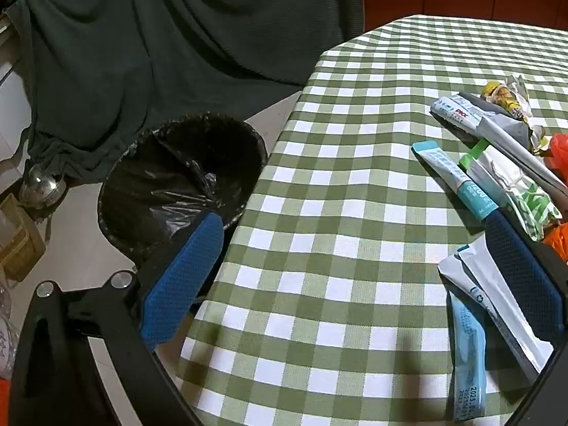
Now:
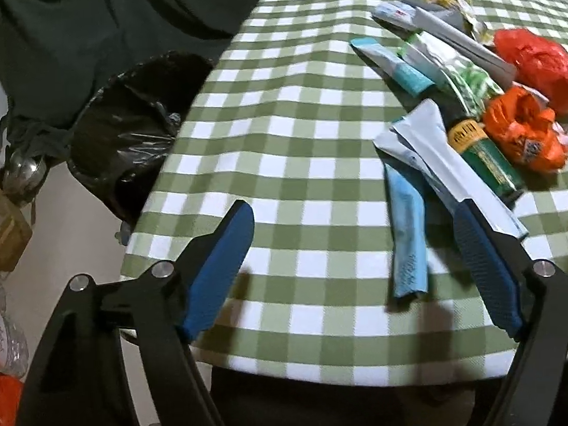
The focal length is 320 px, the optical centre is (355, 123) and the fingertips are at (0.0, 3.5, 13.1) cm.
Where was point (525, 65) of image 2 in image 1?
out of view
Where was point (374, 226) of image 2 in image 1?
[436, 351]
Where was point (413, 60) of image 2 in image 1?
[477, 177]
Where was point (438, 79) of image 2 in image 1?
[501, 200]
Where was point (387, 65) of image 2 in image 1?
[451, 180]
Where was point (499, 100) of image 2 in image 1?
[560, 233]
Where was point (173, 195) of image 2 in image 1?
[233, 308]
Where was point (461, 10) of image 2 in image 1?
[523, 115]
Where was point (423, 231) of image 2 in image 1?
[484, 363]
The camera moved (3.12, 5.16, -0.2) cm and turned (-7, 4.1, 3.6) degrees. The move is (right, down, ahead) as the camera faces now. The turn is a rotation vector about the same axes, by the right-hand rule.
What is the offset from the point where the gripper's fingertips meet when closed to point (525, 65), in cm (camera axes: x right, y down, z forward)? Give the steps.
Same point in image 1: out of view, so can't triangulate
Depth by eye ≈ 19.9 cm
Right of the camera ≈ 11.9 cm
Down from the camera ≈ -4.0 cm
Offset = (right, down, depth) - fingertips = (11.9, -4.0, 19.9) - (0.0, 3.5, 13.1) = (11.9, -7.5, 6.8) cm
Between the fingers? no
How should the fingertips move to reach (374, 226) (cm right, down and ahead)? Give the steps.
Same point in image 1: (436, 351)
Lens distortion: too large to triangulate
Depth by eye ≈ 15.5 cm
Right of the camera ≈ 1.0 cm
Down from the camera ≈ 5.2 cm
Offset = (right, down, depth) - fingertips = (1.0, 5.2, 15.5) - (0.0, 3.5, 13.1) = (1.0, 1.7, 2.4) cm
Between the fingers? no
